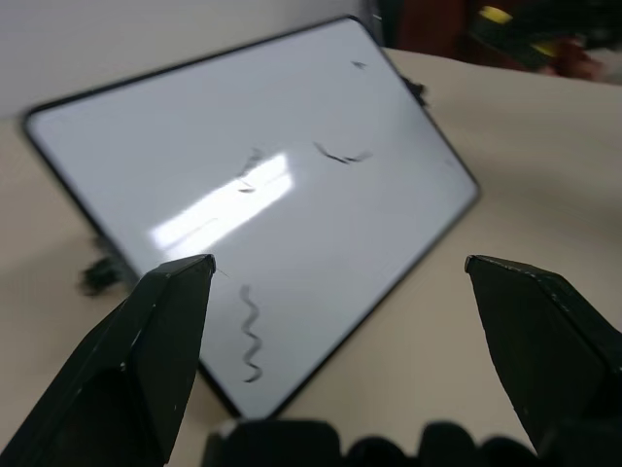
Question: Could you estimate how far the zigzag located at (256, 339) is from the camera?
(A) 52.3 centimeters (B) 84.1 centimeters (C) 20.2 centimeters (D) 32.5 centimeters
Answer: (C) 20.2 centimeters

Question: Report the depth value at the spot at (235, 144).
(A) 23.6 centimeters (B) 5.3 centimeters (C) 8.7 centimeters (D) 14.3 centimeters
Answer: (A) 23.6 centimeters

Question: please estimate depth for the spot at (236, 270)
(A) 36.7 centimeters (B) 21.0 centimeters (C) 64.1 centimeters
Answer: (B) 21.0 centimeters

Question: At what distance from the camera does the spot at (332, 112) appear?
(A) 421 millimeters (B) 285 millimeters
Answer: (B) 285 millimeters

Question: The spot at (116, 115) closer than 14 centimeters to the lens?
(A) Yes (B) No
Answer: (B) No

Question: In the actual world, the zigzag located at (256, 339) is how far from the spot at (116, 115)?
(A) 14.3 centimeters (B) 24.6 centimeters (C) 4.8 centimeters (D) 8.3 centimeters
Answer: (A) 14.3 centimeters

